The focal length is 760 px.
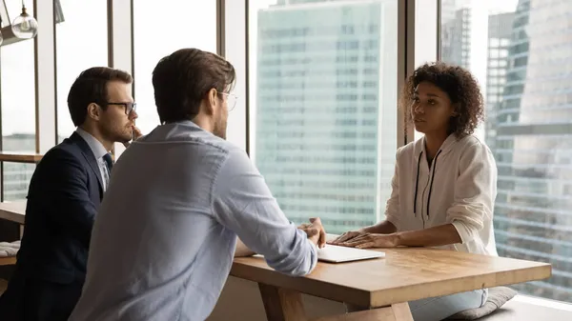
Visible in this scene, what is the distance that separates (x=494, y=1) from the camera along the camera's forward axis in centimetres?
326

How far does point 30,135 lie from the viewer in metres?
7.04

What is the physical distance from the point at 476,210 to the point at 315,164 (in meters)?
1.74

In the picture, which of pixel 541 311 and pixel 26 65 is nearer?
pixel 541 311

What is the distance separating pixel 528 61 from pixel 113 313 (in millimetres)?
2105

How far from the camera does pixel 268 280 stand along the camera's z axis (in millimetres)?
2002

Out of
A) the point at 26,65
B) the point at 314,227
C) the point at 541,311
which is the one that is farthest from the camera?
the point at 26,65

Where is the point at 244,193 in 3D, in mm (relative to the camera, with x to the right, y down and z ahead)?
(-99, 79, 1800)

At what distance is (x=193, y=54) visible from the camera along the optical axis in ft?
6.32

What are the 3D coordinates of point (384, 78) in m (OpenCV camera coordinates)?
(0.50, -0.41, 3.80)

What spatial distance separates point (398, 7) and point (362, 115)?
0.64 metres

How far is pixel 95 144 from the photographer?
9.23 ft

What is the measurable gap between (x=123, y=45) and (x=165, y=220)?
412cm

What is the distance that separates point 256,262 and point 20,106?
574cm

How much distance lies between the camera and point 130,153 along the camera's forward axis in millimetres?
1884

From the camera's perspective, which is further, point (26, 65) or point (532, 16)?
point (26, 65)

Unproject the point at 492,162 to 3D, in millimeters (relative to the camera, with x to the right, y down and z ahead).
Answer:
(756, 7, 2771)

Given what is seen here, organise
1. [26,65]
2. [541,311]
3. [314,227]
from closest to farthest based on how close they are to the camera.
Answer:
[314,227], [541,311], [26,65]

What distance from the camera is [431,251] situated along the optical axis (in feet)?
7.82

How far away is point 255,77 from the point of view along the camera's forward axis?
475cm

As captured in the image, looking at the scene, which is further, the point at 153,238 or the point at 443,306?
the point at 443,306

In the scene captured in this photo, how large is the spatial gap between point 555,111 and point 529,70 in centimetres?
21

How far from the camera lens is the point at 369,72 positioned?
390 cm
